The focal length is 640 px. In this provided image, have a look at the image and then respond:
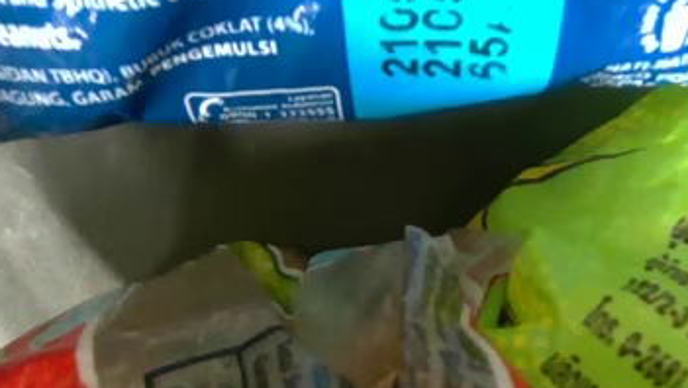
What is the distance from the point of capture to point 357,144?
10.6 cm

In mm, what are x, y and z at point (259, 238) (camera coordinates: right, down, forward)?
(-14, 8, 113)

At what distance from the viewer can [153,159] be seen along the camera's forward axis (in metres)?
0.109

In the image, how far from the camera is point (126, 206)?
11.2 centimetres

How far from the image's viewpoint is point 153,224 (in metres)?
0.113

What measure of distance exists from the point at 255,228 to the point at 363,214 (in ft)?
0.062

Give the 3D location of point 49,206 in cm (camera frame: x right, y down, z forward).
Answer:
(-5.0, 0.2, 11.3)

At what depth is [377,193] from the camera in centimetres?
10.9

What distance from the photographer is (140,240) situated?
114mm

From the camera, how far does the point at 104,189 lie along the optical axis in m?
0.111

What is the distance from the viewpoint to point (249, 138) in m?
0.107

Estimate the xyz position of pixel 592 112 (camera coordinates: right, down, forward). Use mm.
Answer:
(40, -13, 101)

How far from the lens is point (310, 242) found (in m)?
0.113
